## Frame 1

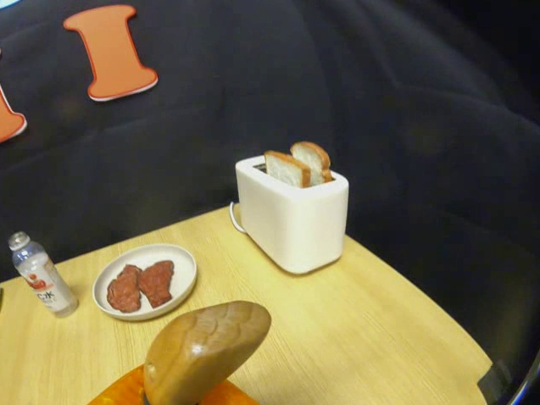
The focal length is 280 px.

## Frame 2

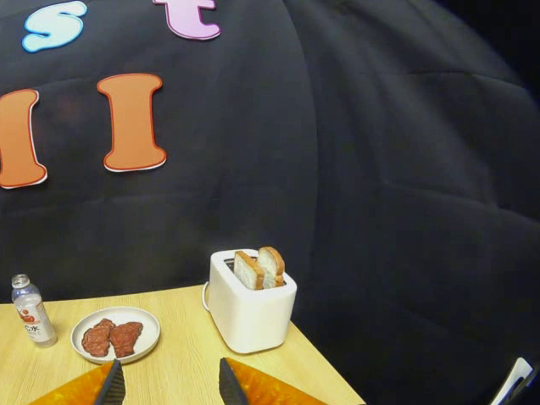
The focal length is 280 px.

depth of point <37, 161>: 48 centimetres
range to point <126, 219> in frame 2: 63 centimetres
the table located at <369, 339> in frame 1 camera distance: 32 centimetres
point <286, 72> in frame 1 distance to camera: 66 centimetres
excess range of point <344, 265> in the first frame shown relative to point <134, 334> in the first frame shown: 14 centimetres
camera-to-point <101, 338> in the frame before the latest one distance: 31 centimetres
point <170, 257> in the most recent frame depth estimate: 70 centimetres
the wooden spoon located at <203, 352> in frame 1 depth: 7 centimetres
